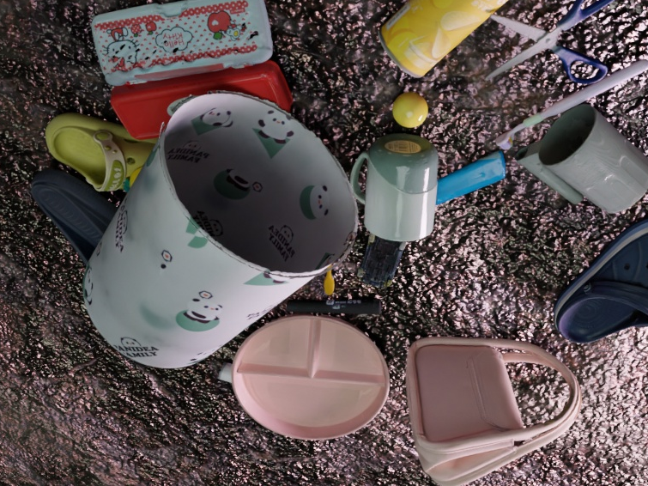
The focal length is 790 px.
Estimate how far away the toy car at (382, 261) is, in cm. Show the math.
Edge pixels: (388, 240), (372, 286)
Actual span parallel to the image plane: about 6.3 cm
Span in pixels = sqrt((388 - 372)^2 + (286 - 240)^2) = 49 px
Distance = focal length * actual span / span in pixels = 790 * 6.3 / 49 = 101.6 cm
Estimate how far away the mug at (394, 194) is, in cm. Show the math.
Edge pixels: (394, 133), (394, 241)
Actual span parallel to the image plane: about 12.6 cm
Span in pixels = 241 - 133 = 108 px
Distance = focal length * actual span / span in pixels = 790 * 12.6 / 108 = 92.2 cm
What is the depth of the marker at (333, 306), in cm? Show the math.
Edge pixels: (285, 306), (381, 306)
Actual span parallel to the image plane: about 13.3 cm
Span in pixels = 381 - 285 = 96 px
Distance = focal length * actual span / span in pixels = 790 * 13.3 / 96 = 109.4 cm
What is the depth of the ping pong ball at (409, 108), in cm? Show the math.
Edge pixels: (391, 109), (428, 109)
Actual span parallel to the image plane: about 4.2 cm
Span in pixels = 428 - 391 = 37 px
Distance = focal length * actual span / span in pixels = 790 * 4.2 / 37 = 89.7 cm
